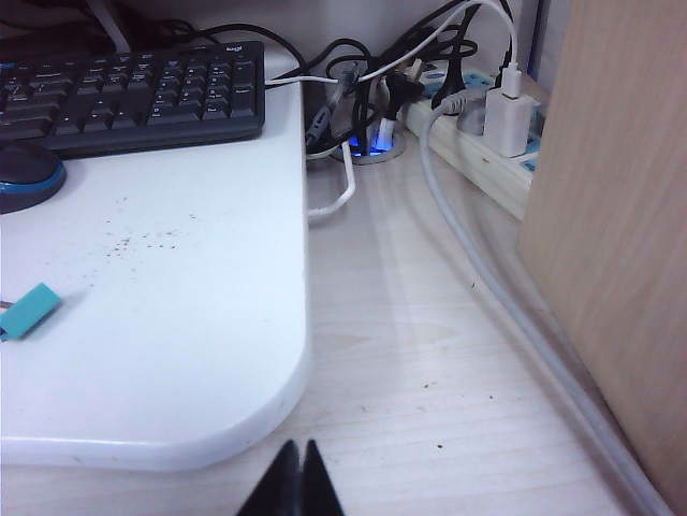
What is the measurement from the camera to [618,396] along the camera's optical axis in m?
0.224

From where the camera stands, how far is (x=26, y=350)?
0.210 m

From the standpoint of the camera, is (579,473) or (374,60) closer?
(579,473)

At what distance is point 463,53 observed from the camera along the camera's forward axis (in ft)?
1.365

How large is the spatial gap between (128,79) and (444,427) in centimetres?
35.3

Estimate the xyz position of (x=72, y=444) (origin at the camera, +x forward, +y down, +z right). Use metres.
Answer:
(0.176, 0.067, -0.099)

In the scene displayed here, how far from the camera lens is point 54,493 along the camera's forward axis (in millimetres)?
217

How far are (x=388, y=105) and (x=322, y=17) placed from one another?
0.494 ft

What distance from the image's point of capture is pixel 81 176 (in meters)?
0.326

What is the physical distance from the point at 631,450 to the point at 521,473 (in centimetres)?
5.2

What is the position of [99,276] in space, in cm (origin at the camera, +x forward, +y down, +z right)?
(24.5, 1.0, -12.5)

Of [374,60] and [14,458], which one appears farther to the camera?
[374,60]

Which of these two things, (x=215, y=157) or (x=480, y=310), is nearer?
(x=480, y=310)

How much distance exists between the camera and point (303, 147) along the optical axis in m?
0.348

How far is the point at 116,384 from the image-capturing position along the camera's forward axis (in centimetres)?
19.4

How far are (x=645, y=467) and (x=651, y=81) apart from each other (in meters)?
0.159

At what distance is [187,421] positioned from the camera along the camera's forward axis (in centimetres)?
17.9
